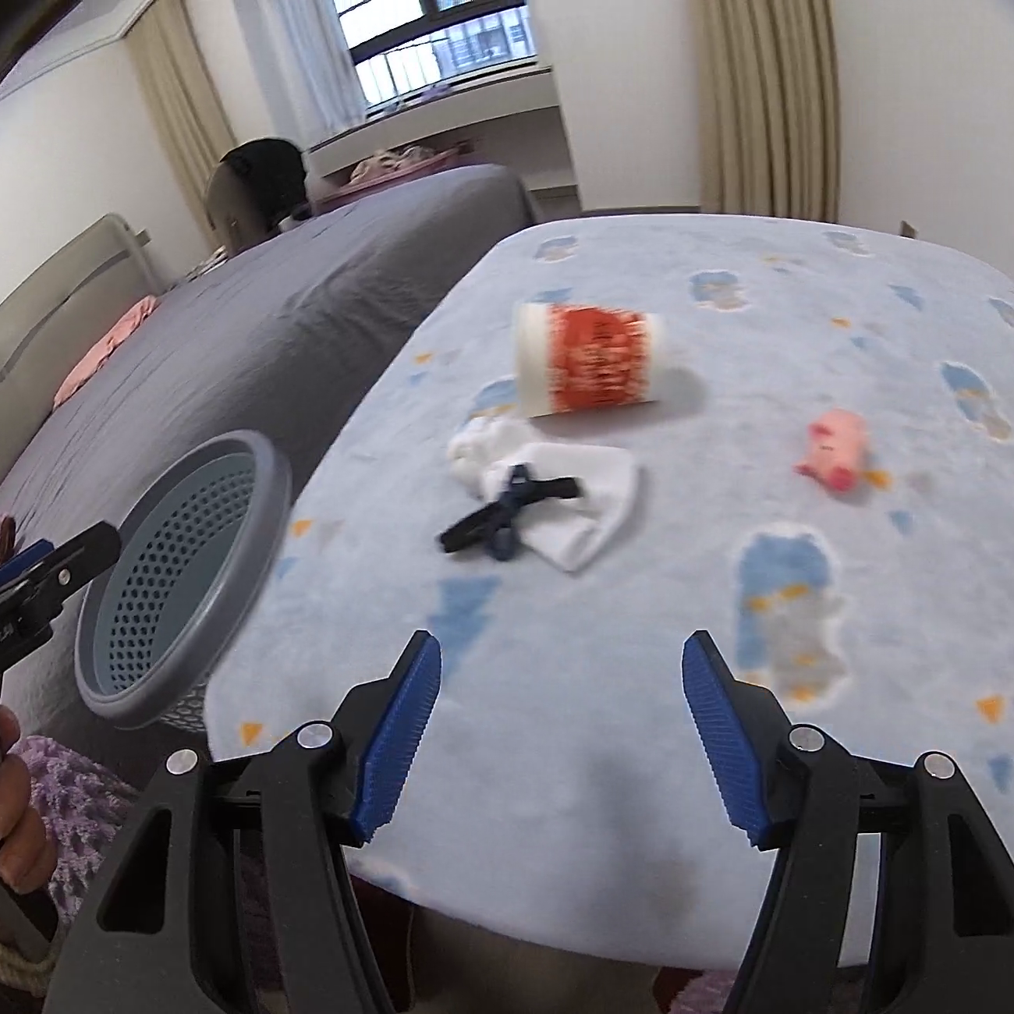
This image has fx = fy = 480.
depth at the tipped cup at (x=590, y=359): 242 millimeters
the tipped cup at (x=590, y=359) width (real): 73 millimeters
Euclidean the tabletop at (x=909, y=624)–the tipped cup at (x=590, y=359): 205 millimeters
